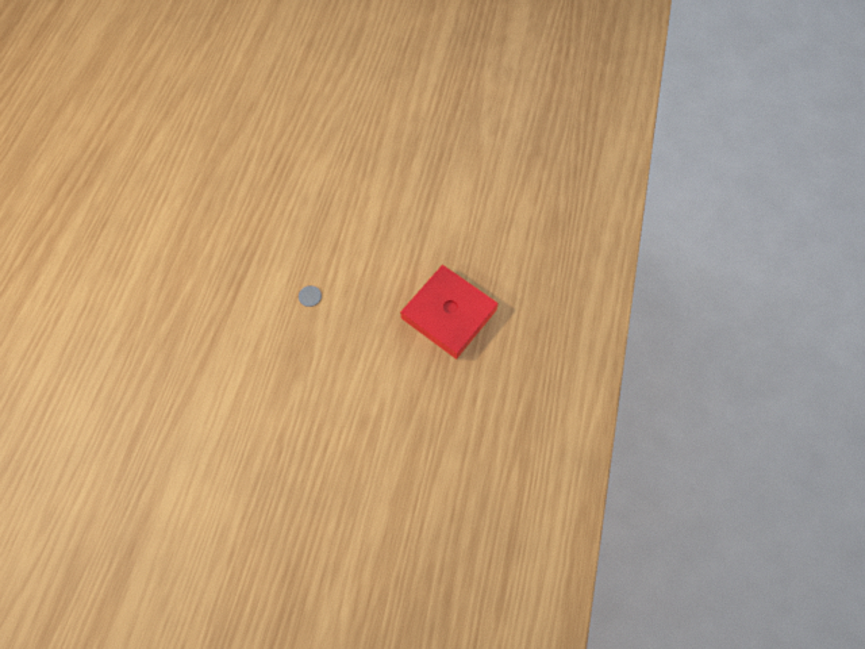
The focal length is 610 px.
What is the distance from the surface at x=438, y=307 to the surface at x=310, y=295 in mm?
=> about 121 mm
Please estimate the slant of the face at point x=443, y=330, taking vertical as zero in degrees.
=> about 90°
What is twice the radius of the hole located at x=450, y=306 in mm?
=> about 13 mm
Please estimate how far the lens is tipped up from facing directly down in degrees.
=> about 22°
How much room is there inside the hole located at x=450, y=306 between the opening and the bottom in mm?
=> about 4 mm
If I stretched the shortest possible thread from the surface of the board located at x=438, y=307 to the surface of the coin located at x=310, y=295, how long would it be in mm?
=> about 77 mm
